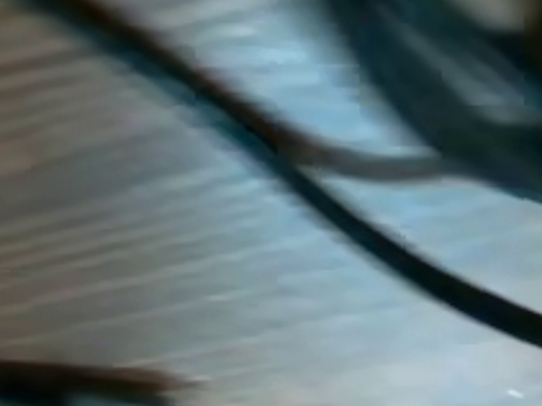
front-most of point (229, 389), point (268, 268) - Point (268, 268)
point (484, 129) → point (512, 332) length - 5 cm
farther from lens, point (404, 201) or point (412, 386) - Point (412, 386)
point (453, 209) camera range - 14 cm
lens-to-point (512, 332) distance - 17 cm
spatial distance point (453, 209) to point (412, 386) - 5 cm
